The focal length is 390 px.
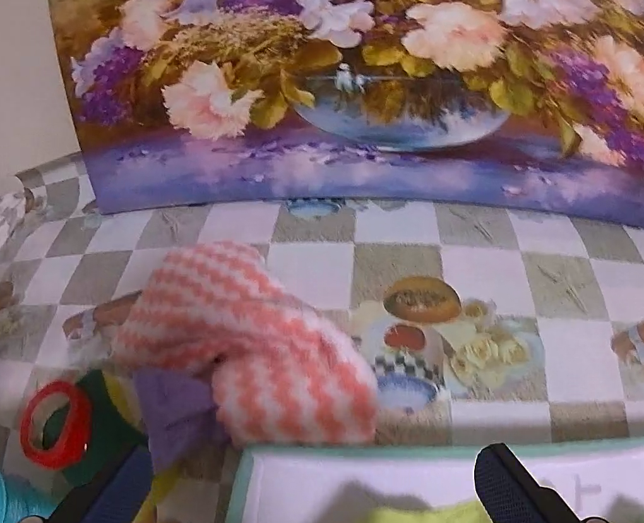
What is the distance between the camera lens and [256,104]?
299mm

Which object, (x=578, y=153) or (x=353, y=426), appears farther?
(x=578, y=153)

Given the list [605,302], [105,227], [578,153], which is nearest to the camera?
[605,302]

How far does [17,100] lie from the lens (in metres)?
0.382

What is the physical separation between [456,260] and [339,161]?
124mm

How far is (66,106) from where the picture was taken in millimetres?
394

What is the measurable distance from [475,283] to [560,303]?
0.227ft

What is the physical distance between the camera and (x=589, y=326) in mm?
231

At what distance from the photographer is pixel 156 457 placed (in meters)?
0.174

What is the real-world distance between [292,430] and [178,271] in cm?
14.3

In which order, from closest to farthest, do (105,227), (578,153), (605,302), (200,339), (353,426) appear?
(353,426)
(200,339)
(605,302)
(578,153)
(105,227)

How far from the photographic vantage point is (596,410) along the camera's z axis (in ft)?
0.633

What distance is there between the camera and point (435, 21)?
243 millimetres

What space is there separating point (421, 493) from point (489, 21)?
1.062 feet

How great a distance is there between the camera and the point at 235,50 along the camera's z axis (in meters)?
0.274

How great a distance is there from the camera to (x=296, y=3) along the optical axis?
0.818 feet

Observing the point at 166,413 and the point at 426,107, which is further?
the point at 426,107

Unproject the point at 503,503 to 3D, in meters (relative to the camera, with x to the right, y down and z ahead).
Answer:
(0.047, 0.058, 0.076)

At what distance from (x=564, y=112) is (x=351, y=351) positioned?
0.863 ft

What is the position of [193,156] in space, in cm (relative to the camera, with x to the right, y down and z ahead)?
(-11.4, -9.8, 33.0)

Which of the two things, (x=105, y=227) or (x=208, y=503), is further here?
(x=105, y=227)

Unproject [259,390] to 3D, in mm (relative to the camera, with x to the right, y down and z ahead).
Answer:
(-30, 61, 177)

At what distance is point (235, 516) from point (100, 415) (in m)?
0.107
